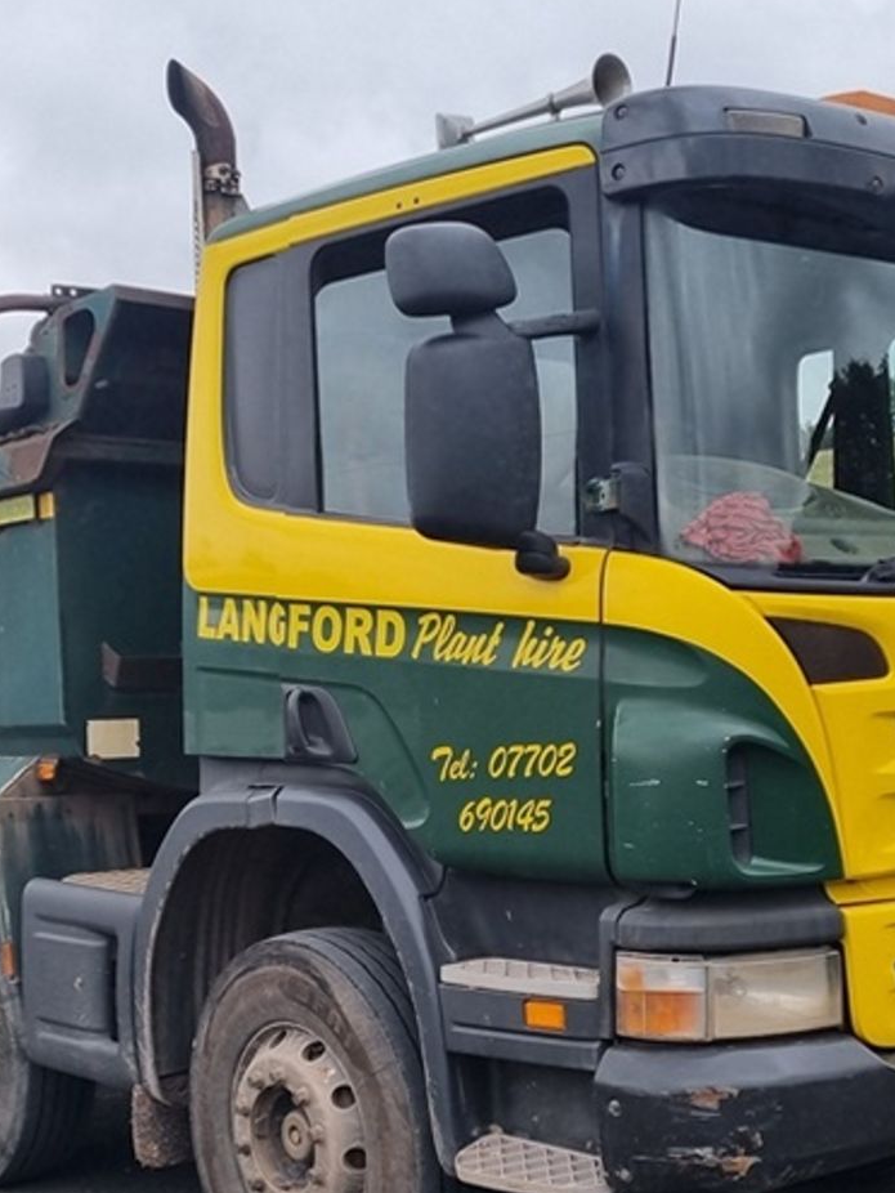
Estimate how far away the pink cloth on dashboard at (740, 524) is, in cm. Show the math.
Edge pixels: (679, 538), (799, 538)
Physical span ≈ 24.0 cm
Apparent span = 799 - 679 = 120 px
Focal length ≈ 1760 px
Depth = focal length × physical span / apparent span = 1760 × 24.0 / 120 = 352.0 cm
